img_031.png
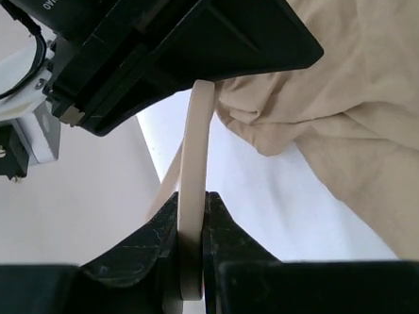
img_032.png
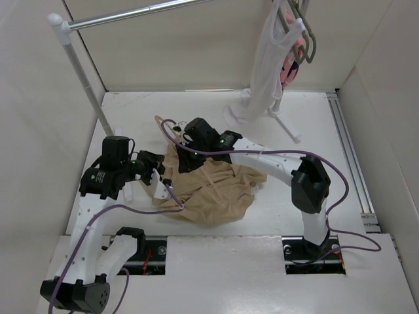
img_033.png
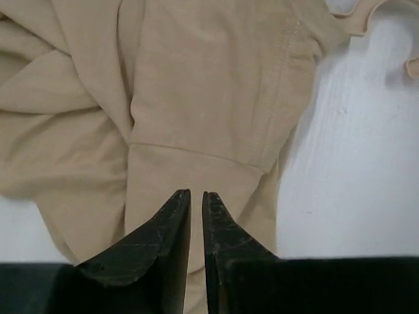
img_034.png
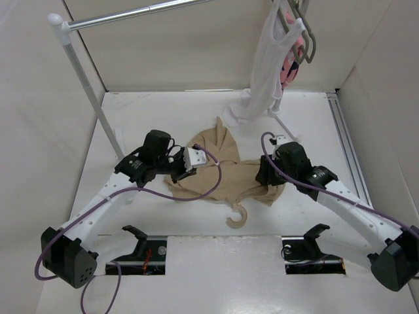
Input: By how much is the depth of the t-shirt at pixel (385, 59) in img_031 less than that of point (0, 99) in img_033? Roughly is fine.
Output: 3 inches.
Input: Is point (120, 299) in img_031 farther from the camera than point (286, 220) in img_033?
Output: No.
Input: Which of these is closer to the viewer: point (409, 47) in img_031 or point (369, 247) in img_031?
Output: Point (409, 47) in img_031.
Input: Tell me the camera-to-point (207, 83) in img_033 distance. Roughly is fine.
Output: 11 inches.
